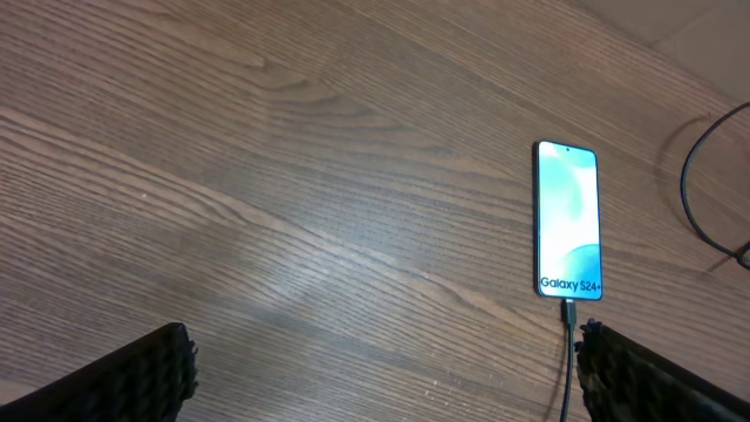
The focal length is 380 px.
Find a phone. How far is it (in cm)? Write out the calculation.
Position in the image: (568, 279)
Edges: (568, 145), (568, 298)
Span in pixels = 298 - 145 = 153 px
True span ~ 15.6 cm
Depth = focal length * true span / span in pixels = 380 * 15.6 / 153 = 38.7 cm
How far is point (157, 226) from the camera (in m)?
0.279
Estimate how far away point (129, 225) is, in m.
0.274
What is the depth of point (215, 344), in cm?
27.6
